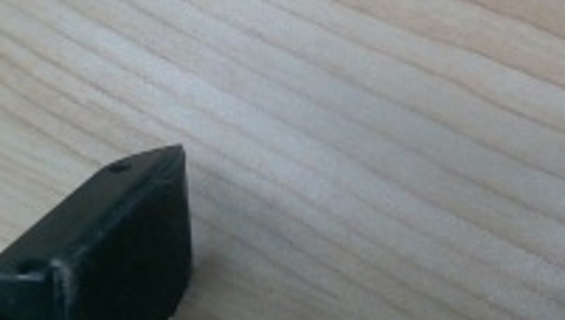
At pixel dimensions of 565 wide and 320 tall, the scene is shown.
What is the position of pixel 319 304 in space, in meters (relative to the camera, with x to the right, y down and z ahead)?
(0.006, 0.023, 0.099)

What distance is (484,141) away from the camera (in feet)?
0.36

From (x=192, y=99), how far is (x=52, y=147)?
2.7 centimetres

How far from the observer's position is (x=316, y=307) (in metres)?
0.10

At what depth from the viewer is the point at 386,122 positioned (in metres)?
0.11

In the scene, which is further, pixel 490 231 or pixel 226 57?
pixel 226 57

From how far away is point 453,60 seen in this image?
118 mm

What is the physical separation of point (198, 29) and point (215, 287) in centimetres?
5.4

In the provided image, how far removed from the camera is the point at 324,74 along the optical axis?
12.0 cm

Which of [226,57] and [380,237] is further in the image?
[226,57]

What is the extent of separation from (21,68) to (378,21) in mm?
72

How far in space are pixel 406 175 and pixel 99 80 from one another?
0.06m

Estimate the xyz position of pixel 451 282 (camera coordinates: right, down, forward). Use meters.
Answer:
(0.028, 0.020, 0.098)

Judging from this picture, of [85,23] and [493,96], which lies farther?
[85,23]

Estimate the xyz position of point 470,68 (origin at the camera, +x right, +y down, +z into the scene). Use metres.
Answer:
(0.037, -0.018, 0.116)

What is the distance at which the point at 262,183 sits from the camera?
4.35 inches

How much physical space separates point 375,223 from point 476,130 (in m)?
0.03

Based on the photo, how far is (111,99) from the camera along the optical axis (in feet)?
0.40

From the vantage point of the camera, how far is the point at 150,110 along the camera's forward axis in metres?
0.12

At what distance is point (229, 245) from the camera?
0.11 meters
